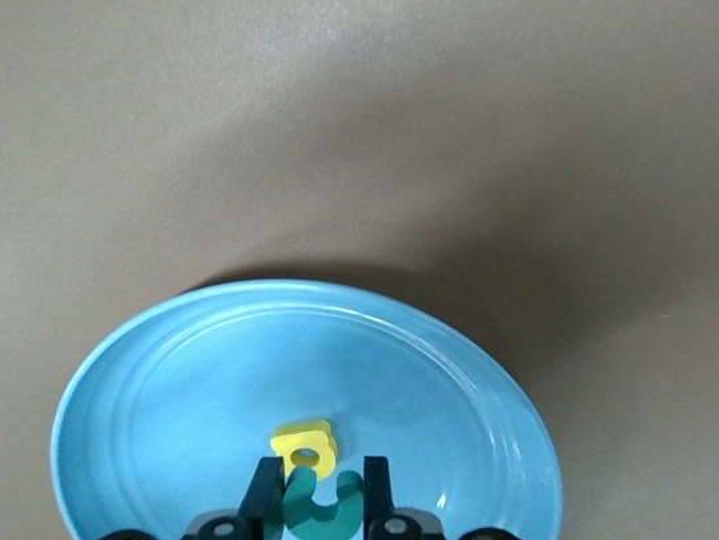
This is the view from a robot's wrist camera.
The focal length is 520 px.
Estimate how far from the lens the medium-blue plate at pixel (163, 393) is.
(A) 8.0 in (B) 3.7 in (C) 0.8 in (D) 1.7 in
A
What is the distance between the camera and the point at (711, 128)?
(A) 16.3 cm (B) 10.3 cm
A
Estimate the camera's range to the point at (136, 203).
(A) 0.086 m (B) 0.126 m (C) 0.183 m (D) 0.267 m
C
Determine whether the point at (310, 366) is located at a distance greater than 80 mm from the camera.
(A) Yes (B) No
A
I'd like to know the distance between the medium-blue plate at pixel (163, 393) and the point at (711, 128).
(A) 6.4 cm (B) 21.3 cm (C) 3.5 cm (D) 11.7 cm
B
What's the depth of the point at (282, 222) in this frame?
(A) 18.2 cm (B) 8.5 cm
A
